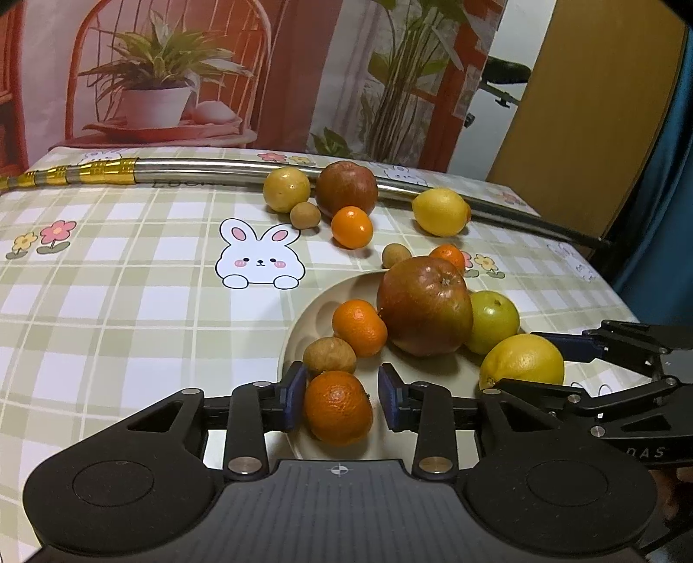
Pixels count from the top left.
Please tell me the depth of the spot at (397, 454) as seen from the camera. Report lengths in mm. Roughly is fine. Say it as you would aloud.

one hundred fifty millimetres

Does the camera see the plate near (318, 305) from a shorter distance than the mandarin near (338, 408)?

no

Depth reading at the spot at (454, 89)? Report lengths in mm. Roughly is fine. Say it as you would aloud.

six hundred four millimetres

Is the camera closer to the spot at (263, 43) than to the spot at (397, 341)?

no

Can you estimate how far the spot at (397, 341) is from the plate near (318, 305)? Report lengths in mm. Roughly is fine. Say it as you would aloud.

fifty-one millimetres

